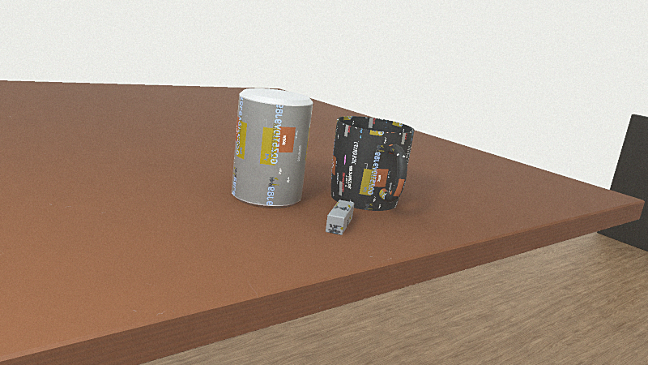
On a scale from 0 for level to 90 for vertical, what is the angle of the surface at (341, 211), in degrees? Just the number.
1
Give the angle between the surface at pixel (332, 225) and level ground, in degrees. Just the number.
90
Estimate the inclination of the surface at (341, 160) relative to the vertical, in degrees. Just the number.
2
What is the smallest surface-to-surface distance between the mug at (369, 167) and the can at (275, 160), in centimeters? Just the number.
3.4
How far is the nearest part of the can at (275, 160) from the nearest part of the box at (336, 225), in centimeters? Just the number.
4.4
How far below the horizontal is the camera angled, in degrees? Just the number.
16
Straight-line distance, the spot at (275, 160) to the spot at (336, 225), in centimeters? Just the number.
8.9
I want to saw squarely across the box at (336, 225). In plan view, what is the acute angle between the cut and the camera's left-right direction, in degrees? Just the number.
12
